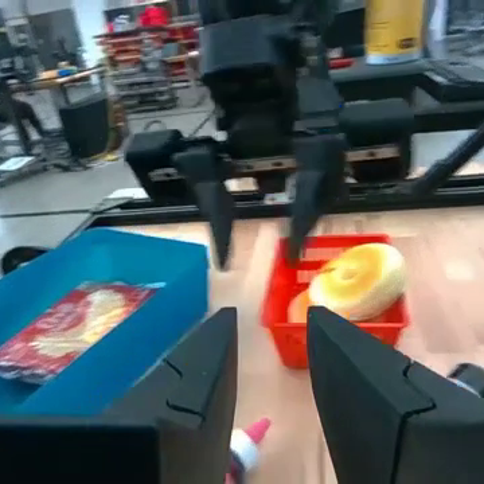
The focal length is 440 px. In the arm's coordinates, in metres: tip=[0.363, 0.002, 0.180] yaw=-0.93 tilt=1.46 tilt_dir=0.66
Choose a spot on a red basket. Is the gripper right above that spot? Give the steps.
Red basket: pixel (326, 246)
Going straight down, the gripper lands: below the image
Offset right in the image ≈ 0.065 m
Offset up in the image ≈ 0.322 m
Image right, in the arm's axes = (cos(yaw), sin(yaw)) = (cos(-0.93), sin(-0.93)) = (0.598, -0.802)
Image up, in the arm's axes = (-sin(yaw), cos(yaw)) = (0.802, 0.598)
Move = offset right * image right + offset up * image up = 0.065 * (0.598, -0.802) + 0.322 * (0.802, 0.598) = (0.297, 0.140) m
Goal = tip + move = (0.363, 0.002) + (0.297, 0.140) = (0.660, 0.142) m
Length of the move = sqrt(0.297^2 + 0.140^2) = 0.328 m
Lined up (within 0.02 m)? 0.328 >= 0.02, so no
